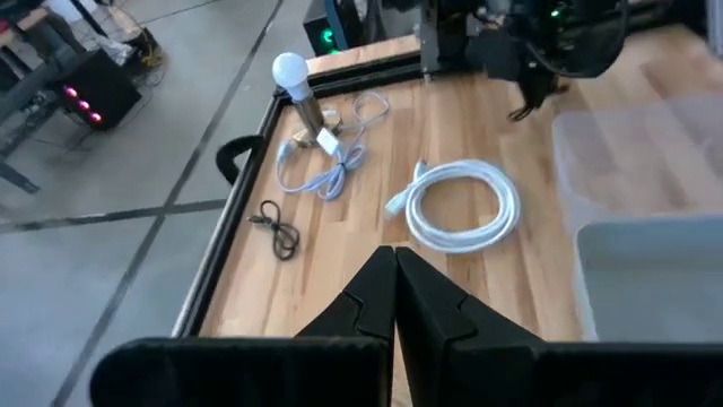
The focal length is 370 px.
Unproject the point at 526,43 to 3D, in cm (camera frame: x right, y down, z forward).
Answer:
(18.7, -18.8, 41.7)

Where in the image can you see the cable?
(525,107)

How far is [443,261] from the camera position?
0.444 m

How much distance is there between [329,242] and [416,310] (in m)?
0.441

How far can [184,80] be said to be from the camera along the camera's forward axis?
3462 mm

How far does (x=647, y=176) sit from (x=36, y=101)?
420.3 cm

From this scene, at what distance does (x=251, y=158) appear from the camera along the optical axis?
673 millimetres

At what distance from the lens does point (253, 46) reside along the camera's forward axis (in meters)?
3.525

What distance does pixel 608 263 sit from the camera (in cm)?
37.0

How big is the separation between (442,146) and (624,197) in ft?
0.822

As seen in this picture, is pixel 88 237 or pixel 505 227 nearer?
pixel 505 227

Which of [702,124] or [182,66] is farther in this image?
[182,66]

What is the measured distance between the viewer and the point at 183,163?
253.0cm

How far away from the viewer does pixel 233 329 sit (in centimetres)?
46.7

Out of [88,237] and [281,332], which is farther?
[88,237]

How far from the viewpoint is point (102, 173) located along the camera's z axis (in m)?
2.759

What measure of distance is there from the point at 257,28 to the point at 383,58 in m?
3.605

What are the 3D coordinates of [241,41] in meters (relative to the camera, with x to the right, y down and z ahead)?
(-1.252, -1.688, 3.705)
